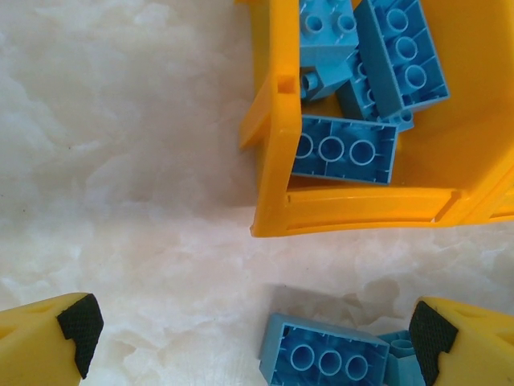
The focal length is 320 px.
(1) Tell me the along-axis distance from the gripper's tips to the small blue brick at (322,80). Measure in cm.
Solution: ~10.6 cm
(2) What lateral and vertical jog brings the TCP onto the line toward the larger blue brick at (397,50)? Measure in cm.
Solution: 7.5 cm right and 6.8 cm up
(3) what correction lines the end effector up with the small blue brick at (322,80)? horizontal and vertical
Measure in cm.
Solution: 3.6 cm right and 5.3 cm up
(4) Range to the blue lego at (307,353)? Measure in cm.
Solution: ~16.5 cm
(5) What's the left-right and up-down distance between where the gripper is pointing and the blue lego at (307,353)? Measure in cm.
Solution: 2.9 cm right and 7.5 cm down
(6) How deep is the larger blue brick at (397,50) relative to the fingertips, in the gripper's pointing direction? Measure in cm.
Solution: ~11.2 cm
